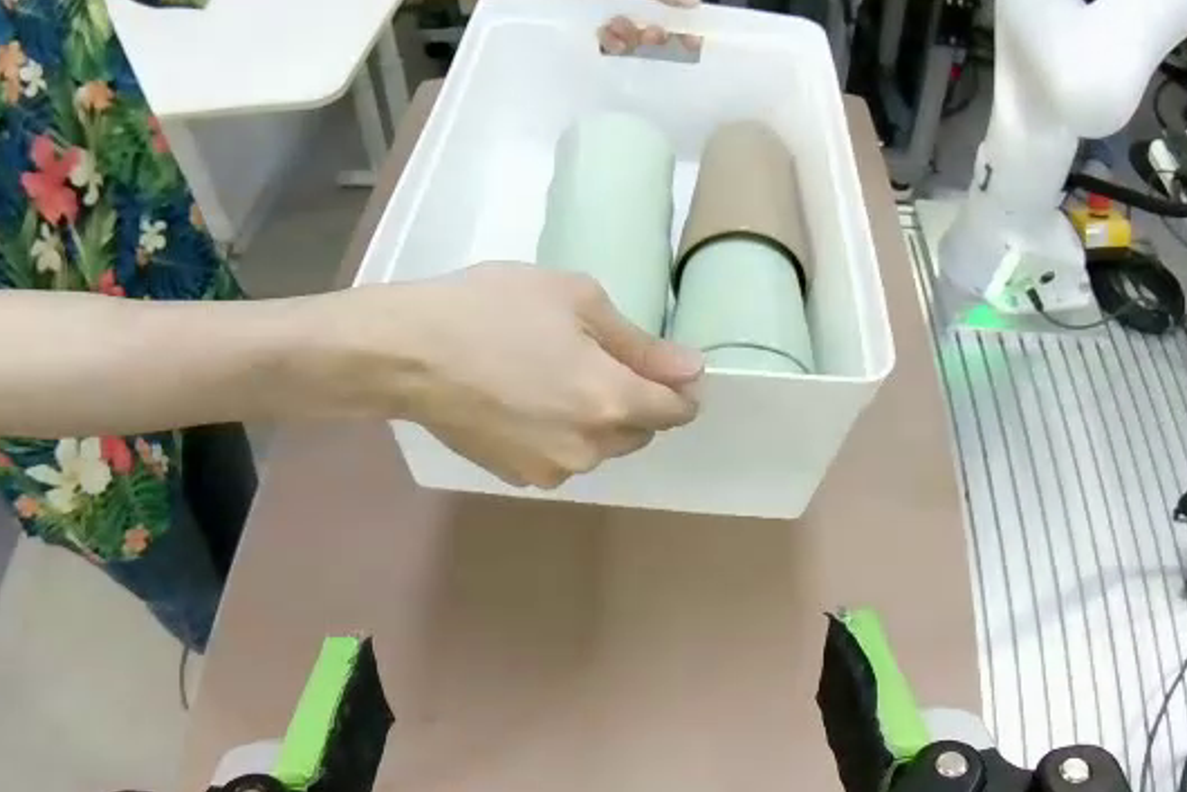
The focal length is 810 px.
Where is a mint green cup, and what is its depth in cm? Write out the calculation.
Location: (611, 189)
Endpoints: (548, 206), (669, 229)
Apparent size = √((669 − 548)² + (229 − 206)²) = 123 px
True size ≈ 7.9 cm
Depth = focal length × true size / apparent size = 810 × 7.9 / 123 = 52.0 cm
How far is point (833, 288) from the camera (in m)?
0.45
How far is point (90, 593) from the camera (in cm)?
163.7
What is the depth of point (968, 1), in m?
1.67
